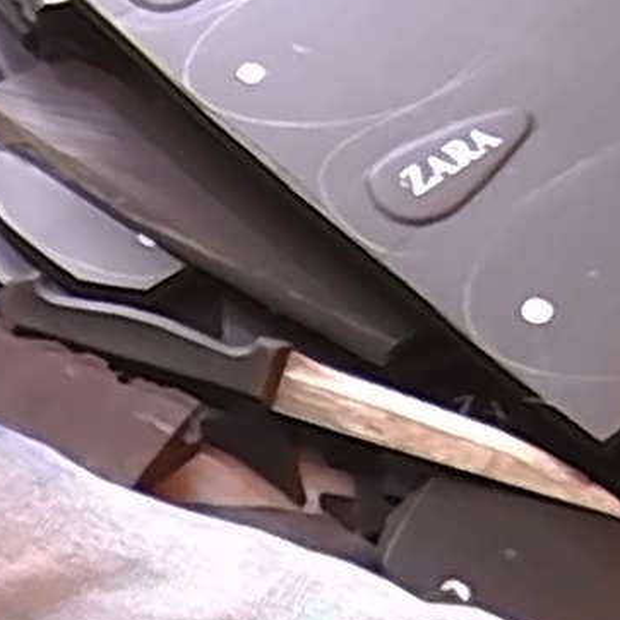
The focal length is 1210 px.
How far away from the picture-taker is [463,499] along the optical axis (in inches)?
18.47

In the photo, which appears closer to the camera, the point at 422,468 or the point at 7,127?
the point at 422,468

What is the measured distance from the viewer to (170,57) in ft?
1.70

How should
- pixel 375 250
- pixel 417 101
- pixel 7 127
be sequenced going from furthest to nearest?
pixel 7 127 → pixel 417 101 → pixel 375 250

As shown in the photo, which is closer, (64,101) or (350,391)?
(350,391)

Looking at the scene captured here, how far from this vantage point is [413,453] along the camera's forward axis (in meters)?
0.47

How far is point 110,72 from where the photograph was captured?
597 millimetres

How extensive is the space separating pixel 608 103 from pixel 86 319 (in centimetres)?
23.4

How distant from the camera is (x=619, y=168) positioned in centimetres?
47.8

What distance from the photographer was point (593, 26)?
0.52 metres

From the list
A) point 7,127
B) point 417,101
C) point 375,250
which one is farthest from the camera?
point 7,127

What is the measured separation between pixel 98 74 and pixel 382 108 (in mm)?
168

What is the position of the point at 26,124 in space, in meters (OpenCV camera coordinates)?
(-0.132, -0.087, 0.564)

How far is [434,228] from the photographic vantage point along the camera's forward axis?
1.506ft

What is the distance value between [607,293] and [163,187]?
20.7 cm

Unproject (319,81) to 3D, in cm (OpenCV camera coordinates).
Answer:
(0.4, -9.8, 51.4)

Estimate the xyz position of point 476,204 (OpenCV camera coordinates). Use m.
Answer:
(0.065, -0.041, 0.469)

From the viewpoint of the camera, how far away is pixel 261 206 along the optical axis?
52.5 cm

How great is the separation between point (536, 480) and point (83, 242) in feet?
0.72

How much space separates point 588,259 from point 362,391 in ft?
0.33

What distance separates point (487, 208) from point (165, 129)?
0.17 m

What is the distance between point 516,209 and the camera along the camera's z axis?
469 millimetres
